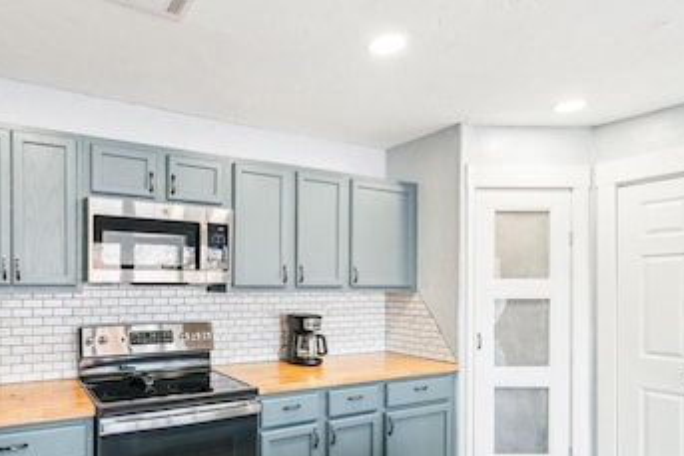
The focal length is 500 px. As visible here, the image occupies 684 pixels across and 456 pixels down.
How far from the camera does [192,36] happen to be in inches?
86.3

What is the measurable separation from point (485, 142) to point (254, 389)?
2.31 m

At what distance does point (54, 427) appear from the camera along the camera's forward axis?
1778 millimetres

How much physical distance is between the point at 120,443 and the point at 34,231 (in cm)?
109

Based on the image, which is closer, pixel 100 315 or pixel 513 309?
pixel 100 315

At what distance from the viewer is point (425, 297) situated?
3727 mm

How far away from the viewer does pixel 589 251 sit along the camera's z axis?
363 centimetres

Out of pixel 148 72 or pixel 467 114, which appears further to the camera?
pixel 467 114

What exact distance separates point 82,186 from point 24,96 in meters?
0.66

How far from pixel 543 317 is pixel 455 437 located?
0.99 m

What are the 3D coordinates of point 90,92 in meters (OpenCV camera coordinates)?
(-1.41, -0.75, 2.69)

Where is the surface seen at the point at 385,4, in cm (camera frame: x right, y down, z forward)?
(14, -83, 210)

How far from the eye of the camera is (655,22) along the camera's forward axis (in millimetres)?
2415

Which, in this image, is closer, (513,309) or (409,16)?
(409,16)

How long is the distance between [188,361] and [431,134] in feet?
7.61

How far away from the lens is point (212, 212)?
276 centimetres

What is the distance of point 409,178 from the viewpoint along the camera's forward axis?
13.0 feet

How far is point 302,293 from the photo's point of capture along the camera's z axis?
11.6 feet

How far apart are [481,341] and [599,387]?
781mm

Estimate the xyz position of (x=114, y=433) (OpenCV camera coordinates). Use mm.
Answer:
(-969, 875, 1888)

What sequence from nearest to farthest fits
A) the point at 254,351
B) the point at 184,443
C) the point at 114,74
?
the point at 184,443 < the point at 114,74 < the point at 254,351

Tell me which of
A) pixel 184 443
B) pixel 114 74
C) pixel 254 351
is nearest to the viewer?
pixel 184 443

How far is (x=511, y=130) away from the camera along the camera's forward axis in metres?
3.72
